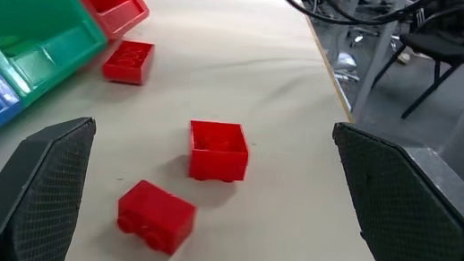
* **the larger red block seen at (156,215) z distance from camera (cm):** 16
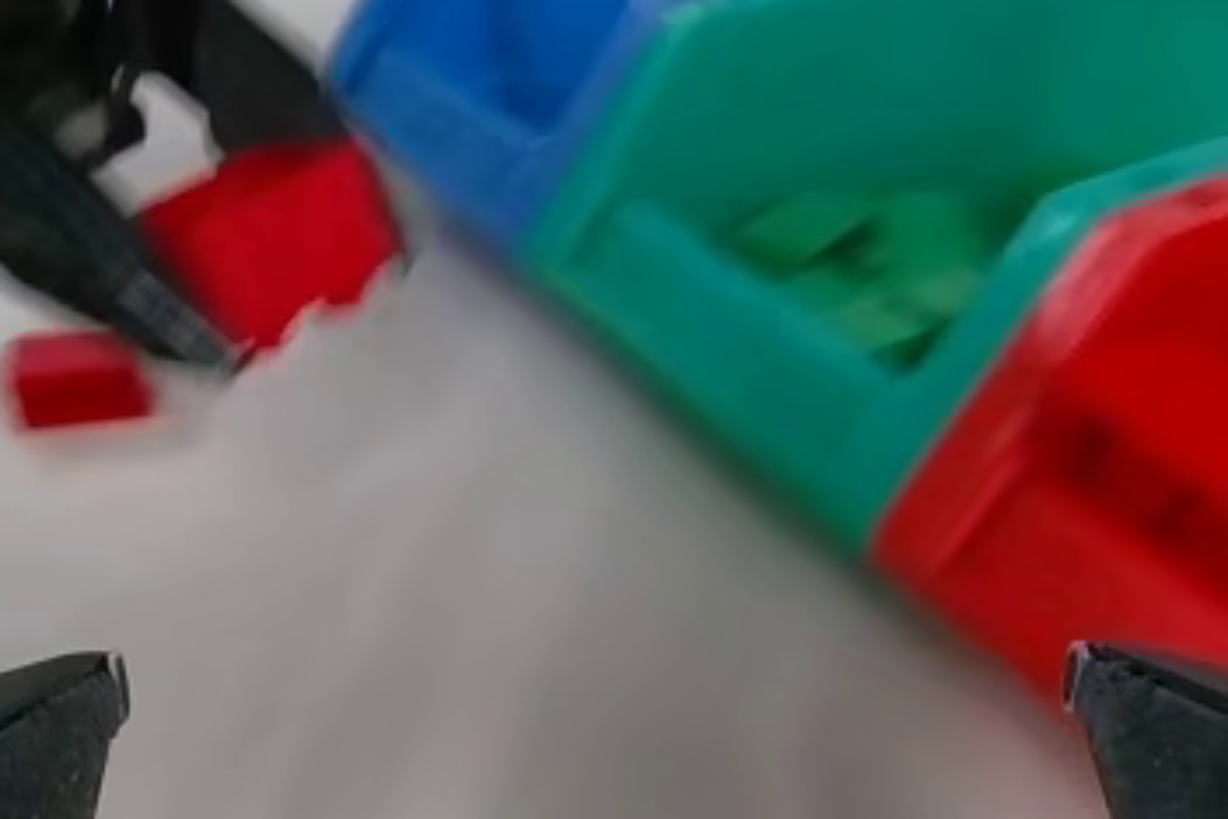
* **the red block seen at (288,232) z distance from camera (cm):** 21
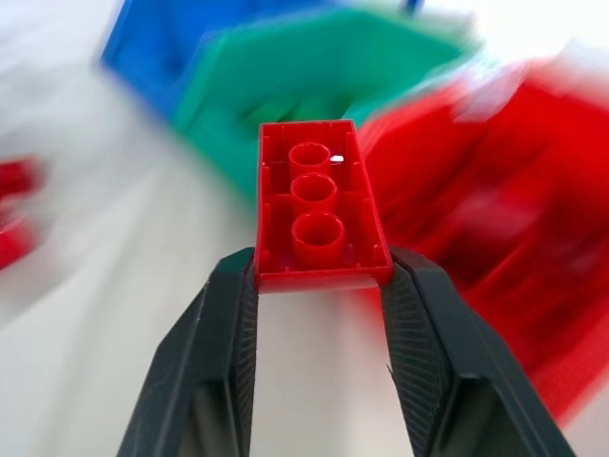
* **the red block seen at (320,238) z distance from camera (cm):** 9
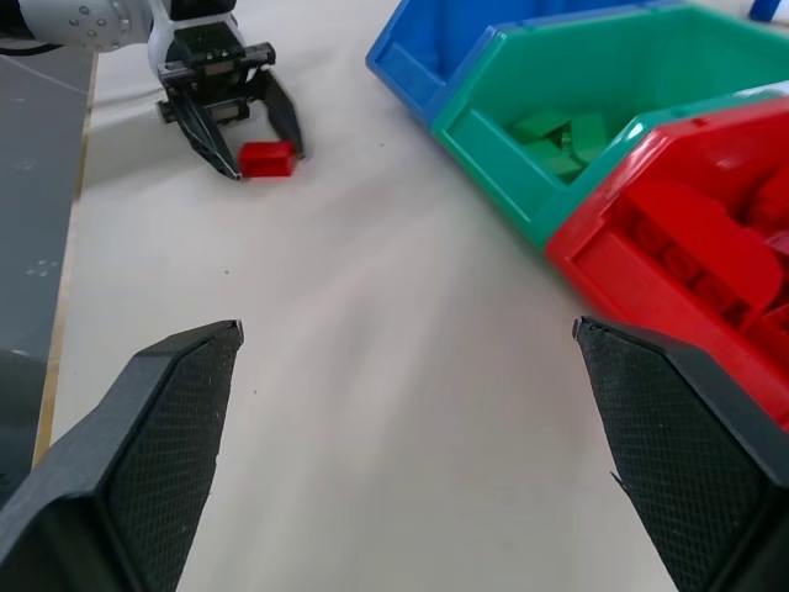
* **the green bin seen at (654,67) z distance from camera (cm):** 31
